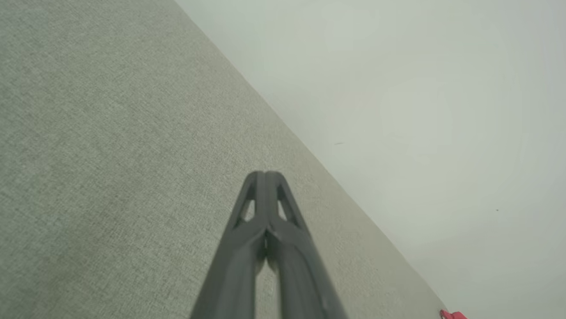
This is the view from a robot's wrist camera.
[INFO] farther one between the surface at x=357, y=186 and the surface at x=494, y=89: surface at x=357, y=186
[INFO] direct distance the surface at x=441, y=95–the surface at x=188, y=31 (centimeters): 50.9
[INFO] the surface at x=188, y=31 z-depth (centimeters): 38.3
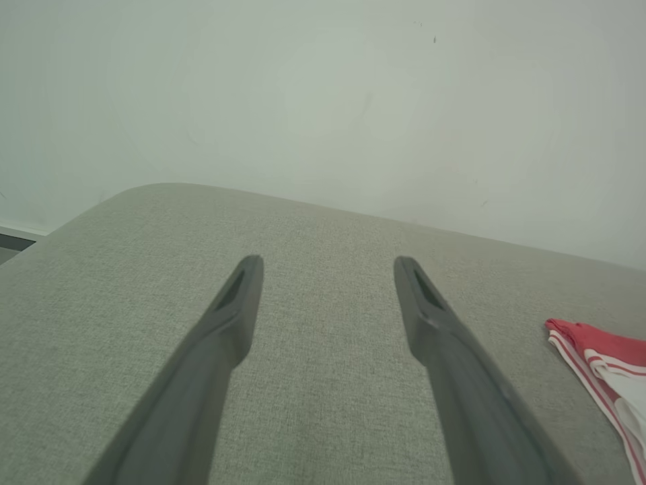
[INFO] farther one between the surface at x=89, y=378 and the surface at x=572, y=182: surface at x=572, y=182
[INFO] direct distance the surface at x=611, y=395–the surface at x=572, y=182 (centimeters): 51.5
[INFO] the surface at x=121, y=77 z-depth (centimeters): 58.5
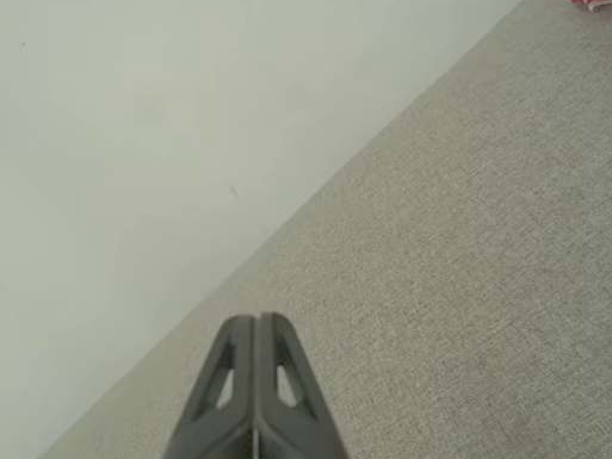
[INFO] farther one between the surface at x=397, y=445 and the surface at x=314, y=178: surface at x=314, y=178
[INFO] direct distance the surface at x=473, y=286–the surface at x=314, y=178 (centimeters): 39.1
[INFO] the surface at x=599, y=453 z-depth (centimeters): 17.0
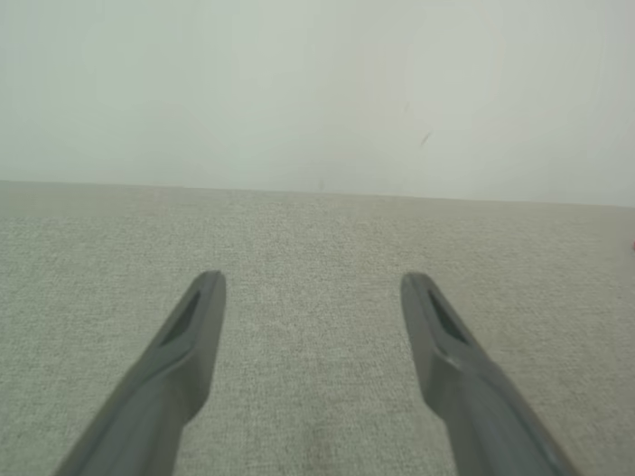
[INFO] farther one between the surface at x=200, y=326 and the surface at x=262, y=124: surface at x=262, y=124
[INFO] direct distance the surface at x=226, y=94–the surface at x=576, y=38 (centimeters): 41.6
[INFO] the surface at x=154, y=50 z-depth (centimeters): 45.7
